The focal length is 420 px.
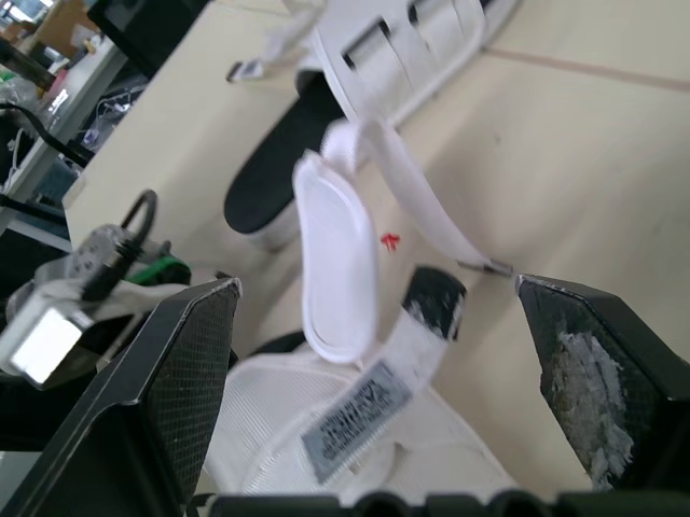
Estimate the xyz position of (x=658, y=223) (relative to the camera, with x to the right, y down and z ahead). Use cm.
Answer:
(12.2, -1.5, 16.3)

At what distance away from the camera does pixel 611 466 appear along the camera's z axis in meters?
0.068

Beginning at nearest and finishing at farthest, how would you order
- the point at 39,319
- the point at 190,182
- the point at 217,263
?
the point at 39,319, the point at 217,263, the point at 190,182

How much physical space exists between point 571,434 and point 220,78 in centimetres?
53.1

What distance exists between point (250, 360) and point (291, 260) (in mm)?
73

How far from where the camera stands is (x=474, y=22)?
236mm

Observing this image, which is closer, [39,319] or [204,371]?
[204,371]

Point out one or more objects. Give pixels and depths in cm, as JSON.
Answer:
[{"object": "labelled strap", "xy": [356, 414], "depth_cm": 14.6}]

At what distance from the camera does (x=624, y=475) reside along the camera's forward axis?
2.54 inches

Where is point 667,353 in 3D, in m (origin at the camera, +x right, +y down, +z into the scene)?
(0.049, 0.014, 0.063)

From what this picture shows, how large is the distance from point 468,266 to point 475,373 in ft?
0.165

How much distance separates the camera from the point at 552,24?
0.239m

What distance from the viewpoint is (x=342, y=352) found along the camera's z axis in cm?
15.1

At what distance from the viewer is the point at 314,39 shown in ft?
0.826

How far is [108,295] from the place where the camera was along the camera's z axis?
0.220 metres

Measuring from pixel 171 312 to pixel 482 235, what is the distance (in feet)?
0.539

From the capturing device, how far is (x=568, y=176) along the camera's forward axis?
193mm

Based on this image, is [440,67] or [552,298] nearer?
[552,298]
